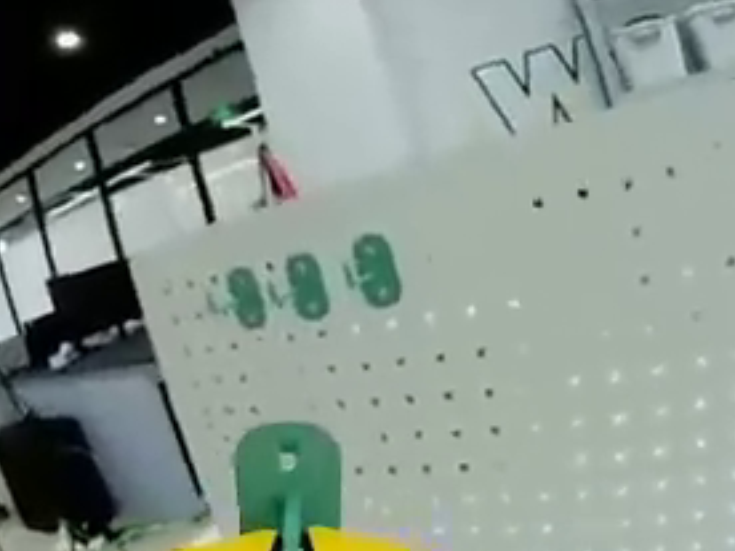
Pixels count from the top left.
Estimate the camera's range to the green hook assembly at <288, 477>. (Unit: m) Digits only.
0.13
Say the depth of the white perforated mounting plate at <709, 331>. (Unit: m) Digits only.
0.27
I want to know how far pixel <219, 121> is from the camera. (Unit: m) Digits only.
3.77
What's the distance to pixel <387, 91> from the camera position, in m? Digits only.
2.51
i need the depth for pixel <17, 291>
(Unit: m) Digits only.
4.76
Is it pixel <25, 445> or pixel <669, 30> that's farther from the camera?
pixel <25, 445>
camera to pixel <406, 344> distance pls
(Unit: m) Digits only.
0.35
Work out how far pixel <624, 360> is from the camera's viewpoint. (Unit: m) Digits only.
0.29
